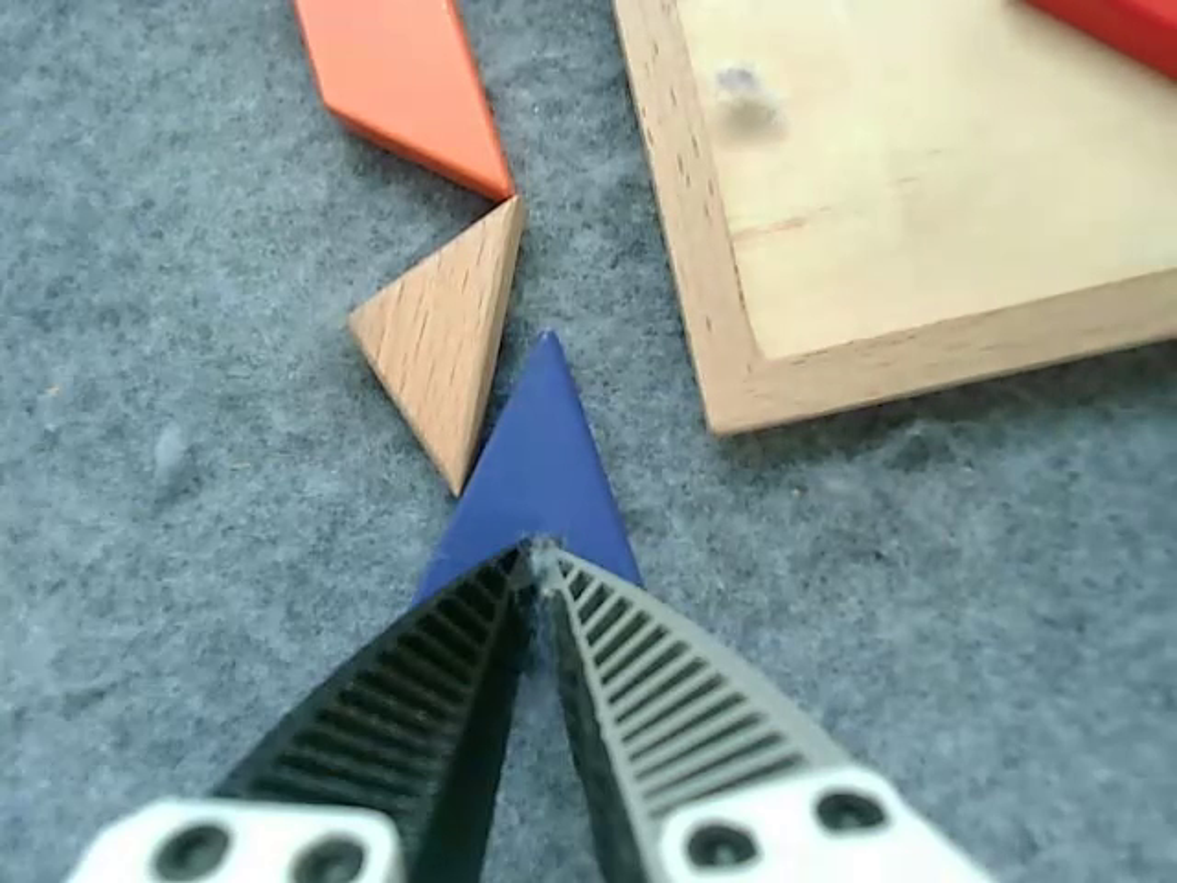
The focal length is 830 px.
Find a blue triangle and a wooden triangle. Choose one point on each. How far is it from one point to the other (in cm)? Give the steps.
Blue triangle: at (537, 482), depth ≈ 12.7 cm
Wooden triangle: at (427, 332), depth ≈ 13.1 cm
Offset across the image ≈ 3.0 cm
Depth offset = 13.1 − 12.7 = 0.4 cm
Distance = √(offset across the image² + depth offset²) = √(3.0² + 0.4²) = 3.0 cm
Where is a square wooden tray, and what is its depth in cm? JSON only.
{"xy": [946, 212], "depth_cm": 12.9}
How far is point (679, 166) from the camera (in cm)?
12.9
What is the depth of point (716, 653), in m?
0.097
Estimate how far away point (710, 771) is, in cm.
8.1
